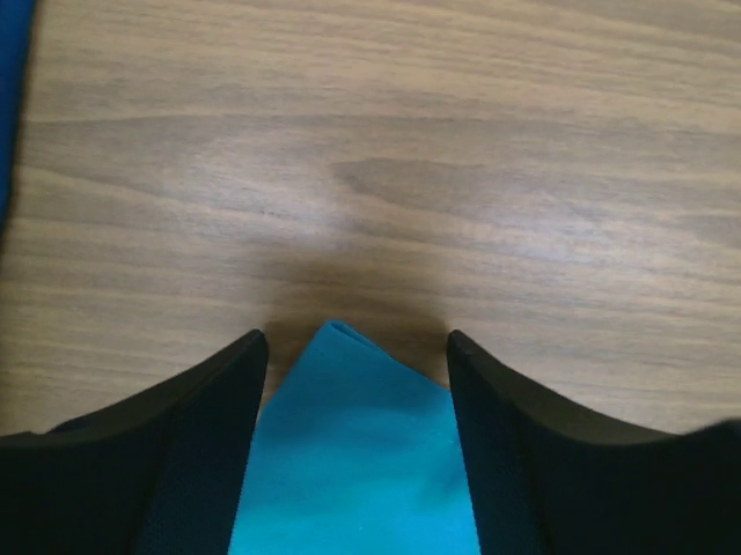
**Question:** How far would my fingertips travel in a straight line to get to the teal cloth near (356, 473)? Round it.
**Answer:** 5 centimetres

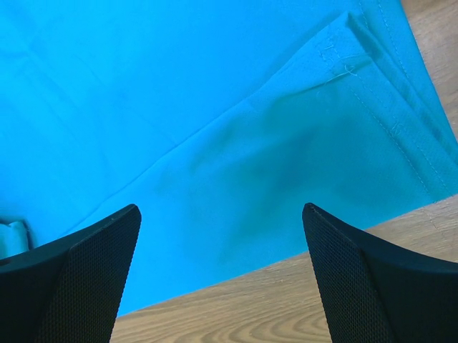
**Question:** How far would my fingertips travel in a straight line to get to the teal cloth near (223, 114)? Round it.
**Answer:** 8 centimetres

